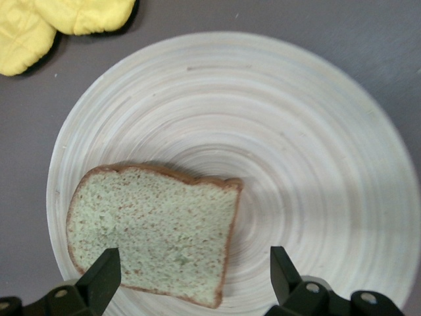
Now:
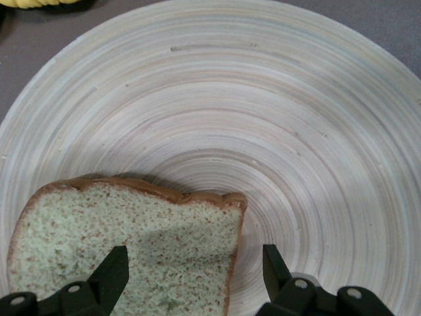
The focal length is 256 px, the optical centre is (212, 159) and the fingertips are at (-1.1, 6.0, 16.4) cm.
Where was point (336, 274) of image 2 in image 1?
[312, 243]
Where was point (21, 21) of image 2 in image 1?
[73, 42]
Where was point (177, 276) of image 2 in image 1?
[188, 239]
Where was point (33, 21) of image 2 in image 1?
[82, 42]
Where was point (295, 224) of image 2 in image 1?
[281, 204]
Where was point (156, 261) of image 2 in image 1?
[173, 227]
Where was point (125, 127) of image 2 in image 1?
[151, 126]
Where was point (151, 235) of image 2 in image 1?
[170, 207]
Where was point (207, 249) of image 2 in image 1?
[211, 220]
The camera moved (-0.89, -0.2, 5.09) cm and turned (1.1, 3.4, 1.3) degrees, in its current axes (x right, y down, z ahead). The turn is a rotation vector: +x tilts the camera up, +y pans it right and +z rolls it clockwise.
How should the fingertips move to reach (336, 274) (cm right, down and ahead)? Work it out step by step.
Same point in image 1: (312, 243)
Lens distortion: small
With the camera's turn undone = (312, 243) rotated by (-1.1, -3.4, -1.3) degrees = (297, 245)
Disparity in x = 297 - 336 = -39 px
Pixels from centre = 297 - 212 = 85 px
Depth = (focal length * move right - pixels from centre * move ahead) / disparity = (256 * (-0.89) - 85 * 5.09) / (-39) = (-227.84 - 432.65) / (-39) = -660.49 / (-39) = 16.9 cm
Right of the camera ≈ 8.3 cm
Down from the camera ≈ 7.8 cm
Offset = (right, down, depth) - fingertips = (8.3, 7.8, 16.9) - (-1.1, 6.0, 16.4) = (9.4, 1.8, 0.5) cm
If I closed now, would that point be between the fingertips? no
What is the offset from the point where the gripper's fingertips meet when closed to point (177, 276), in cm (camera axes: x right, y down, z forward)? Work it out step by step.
Same point in image 1: (188, 239)
Lens distortion: small
With the camera's turn undone = (188, 239) rotated by (-1.1, -3.4, -1.3) degrees = (174, 246)
Disparity in y = 246 - 276 = -30 px
Pixels from centre = 246 - 159 = 87 px
Depth = (focal length * move down - pixels from centre * move ahead) / disparity = (256 * (-0.2) - 87 * 5.09) / (-30) = (-51.2 - 442.83) / (-30) = -494.03 / (-30) = 16.5 cm
Right of the camera = (x - centre x) * depth / focal length = (177 - 212) * 16.5 / 256 = -2.3 cm
Down from the camera = (y - centre y) * depth / focal length = (276 - 159) * 16.5 / 256 = 7.5 cm
Offset = (right, down, depth) - fingertips = (-2.3, 7.5, 16.5) - (-1.1, 6.0, 16.4) = (-1.2, 1.5, 0.1) cm
If I closed now, would that point be between the fingertips? maybe
